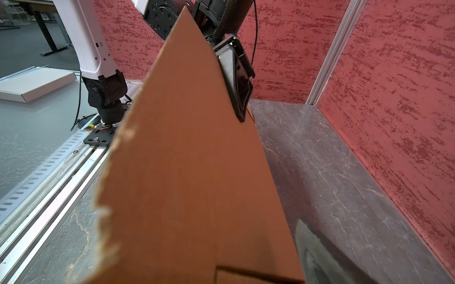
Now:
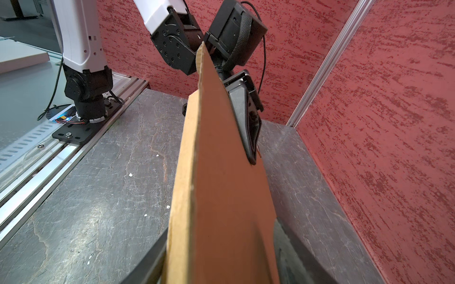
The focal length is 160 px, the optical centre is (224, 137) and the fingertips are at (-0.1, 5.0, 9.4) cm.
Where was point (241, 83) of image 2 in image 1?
[229, 47]
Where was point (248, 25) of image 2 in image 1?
out of view
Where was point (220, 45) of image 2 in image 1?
[211, 13]
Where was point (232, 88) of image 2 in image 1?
[221, 52]
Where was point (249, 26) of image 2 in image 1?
out of view
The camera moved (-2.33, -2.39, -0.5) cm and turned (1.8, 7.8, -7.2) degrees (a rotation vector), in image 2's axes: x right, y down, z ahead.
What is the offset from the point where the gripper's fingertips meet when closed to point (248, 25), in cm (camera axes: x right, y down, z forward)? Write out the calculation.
In image 1: out of view, so can't triangulate
Depth ≈ 21.1 cm
Right of the camera ≈ 3.1 cm
Down from the camera ≈ -13.9 cm
Offset = (right, down, depth) − fingertips = (3.1, -13.9, 21.1) − (-0.1, 5.0, 9.4) = (3.2, -18.9, 11.7) cm
Would closing now pinch that exact spot? no
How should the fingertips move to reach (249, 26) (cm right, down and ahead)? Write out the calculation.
In image 1: out of view, so can't triangulate
Depth ≈ 21.1 cm
Right of the camera ≈ 3.3 cm
Down from the camera ≈ -13.8 cm
Offset = (right, down, depth) − fingertips = (3.3, -13.8, 21.1) − (-0.1, 5.0, 9.4) = (3.4, -18.8, 11.7) cm
Would closing now pinch that exact spot? no
